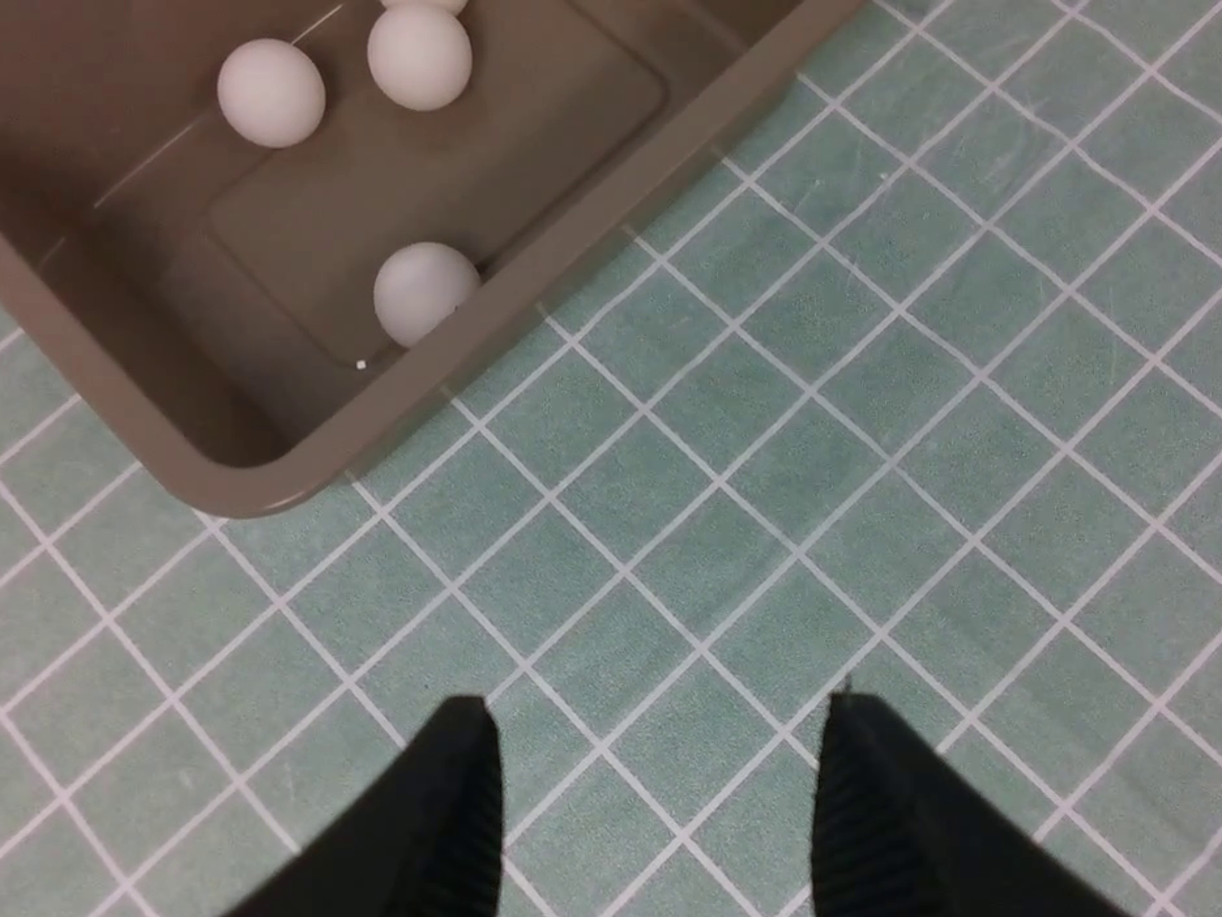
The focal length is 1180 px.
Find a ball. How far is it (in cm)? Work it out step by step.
Location: (268, 73)
Edge pixels: (218, 94), (324, 94)
Span in the image = 324 - 218 = 106 px
Actual span ~ 3.8 cm
Distance = focal length * actual span / span in the image = 1180 * 3.8 / 106 = 42.3 cm
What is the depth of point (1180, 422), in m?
0.416
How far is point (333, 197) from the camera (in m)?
0.459
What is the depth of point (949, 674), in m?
0.395
